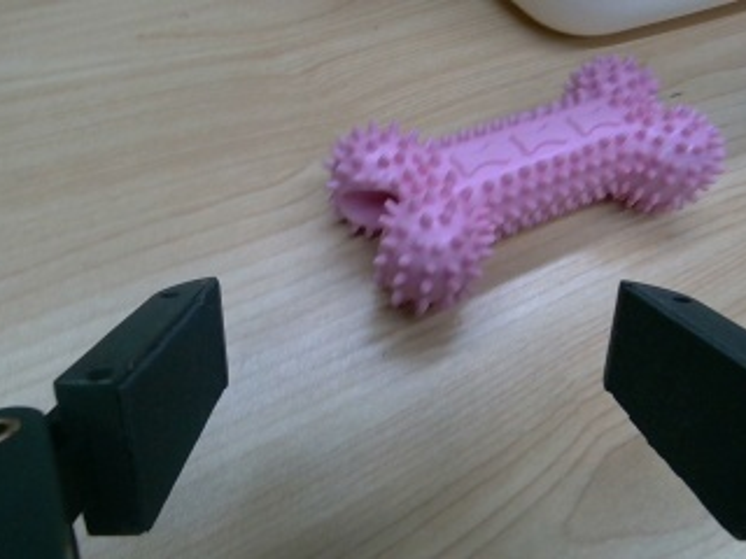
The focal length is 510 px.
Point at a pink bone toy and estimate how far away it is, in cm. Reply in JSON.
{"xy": [448, 192], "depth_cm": 13.2}
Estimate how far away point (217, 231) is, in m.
0.159
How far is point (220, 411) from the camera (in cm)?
12.9
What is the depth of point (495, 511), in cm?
12.1
